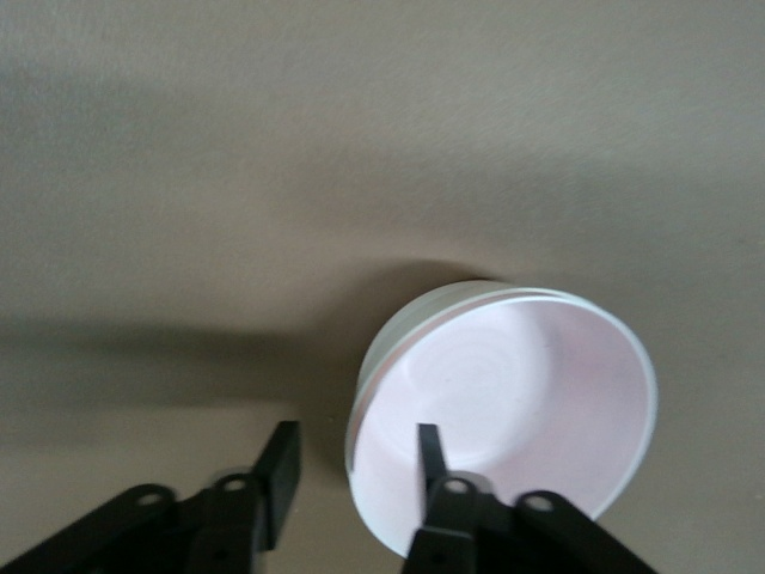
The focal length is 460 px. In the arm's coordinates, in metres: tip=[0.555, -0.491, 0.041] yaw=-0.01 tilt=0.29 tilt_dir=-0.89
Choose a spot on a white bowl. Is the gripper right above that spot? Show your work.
White bowl: at (412, 321)
Spot straight below the gripper: (357, 467)
Gap right in the image ≈ 0.024 m
Gap up in the image ≈ 0.049 m
Image right, in the arm's axes = (cos(yaw), sin(yaw)) = (cos(-0.01), sin(-0.01)) = (1.000, -0.010)
Image up, in the arm's axes = (-sin(yaw), cos(yaw)) = (0.010, 1.000)
Move = gap right * image right + gap up * image up = 0.024 * (1.000, -0.010) + 0.049 * (0.010, 1.000) = (0.024, 0.049) m
Goal = tip + move = (0.555, -0.491) + (0.024, 0.049) = (0.579, -0.442) m
Distance to move = sqrt(0.024^2 + 0.049^2) = 0.055 m
Lined up (within 0.02 m)? 0.055 >= 0.02, so no
